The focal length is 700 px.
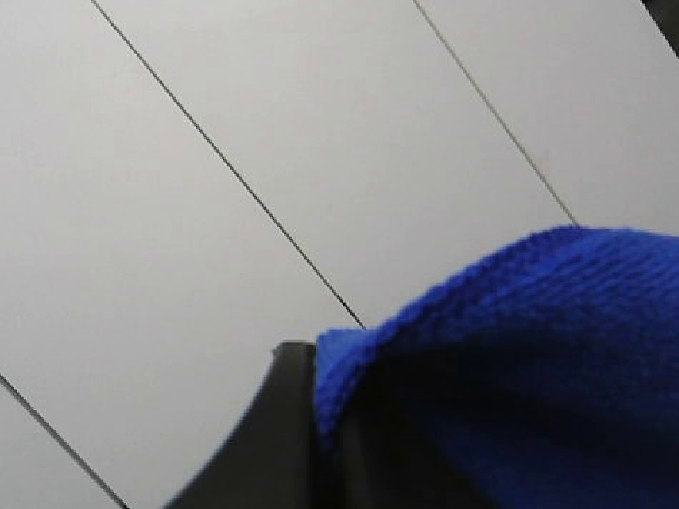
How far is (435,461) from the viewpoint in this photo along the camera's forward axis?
0.083 meters

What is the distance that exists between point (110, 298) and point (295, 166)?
1.023ft

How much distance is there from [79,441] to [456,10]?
844 millimetres

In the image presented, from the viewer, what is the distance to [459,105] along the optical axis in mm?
1127

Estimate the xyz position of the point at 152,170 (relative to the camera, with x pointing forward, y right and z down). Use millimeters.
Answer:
(916, -246, -110)

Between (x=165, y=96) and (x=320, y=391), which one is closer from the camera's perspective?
(x=320, y=391)

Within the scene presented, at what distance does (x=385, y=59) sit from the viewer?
3.532 feet

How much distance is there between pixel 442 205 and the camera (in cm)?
109.7

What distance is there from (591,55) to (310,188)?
0.603m

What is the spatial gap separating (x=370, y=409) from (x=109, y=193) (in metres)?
0.854

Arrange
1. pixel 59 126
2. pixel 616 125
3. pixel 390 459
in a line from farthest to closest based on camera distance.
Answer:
pixel 616 125 → pixel 59 126 → pixel 390 459

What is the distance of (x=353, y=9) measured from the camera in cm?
105.9

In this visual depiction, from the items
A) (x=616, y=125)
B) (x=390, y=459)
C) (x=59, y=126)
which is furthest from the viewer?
(x=616, y=125)

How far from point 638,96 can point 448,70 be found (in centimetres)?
40.8

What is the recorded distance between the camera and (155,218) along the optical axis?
3.001 feet

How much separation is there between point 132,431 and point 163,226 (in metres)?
0.256

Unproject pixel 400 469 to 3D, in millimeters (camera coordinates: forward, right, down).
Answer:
(81, 7, 24)

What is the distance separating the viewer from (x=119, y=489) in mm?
863

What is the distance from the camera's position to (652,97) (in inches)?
51.70

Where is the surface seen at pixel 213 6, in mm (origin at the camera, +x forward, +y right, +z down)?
(964, -176, -347)

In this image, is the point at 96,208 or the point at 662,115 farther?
the point at 662,115

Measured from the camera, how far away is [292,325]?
985 millimetres
